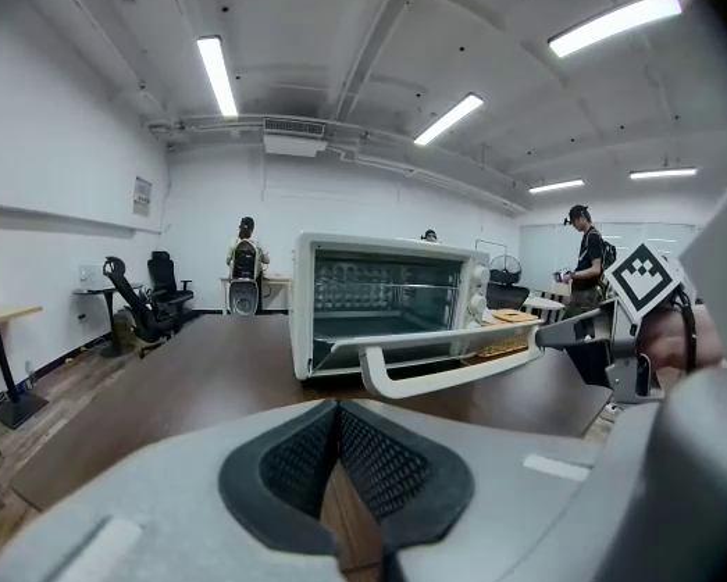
What distance separates the oven located at x=385, y=299 from the camera, in m? -> 0.65 meters.
Find the depth of the point at x=273, y=124. Use m. -> 2.39 meters.
Give me the depth of the point at x=378, y=184. Use m. -> 3.86 meters.
How far is it from the oven located at x=385, y=299 over to the point at x=501, y=277, in m? -> 1.83 meters.
does the point at x=512, y=284 exceed 1 meter in distance from the camera -> Yep.
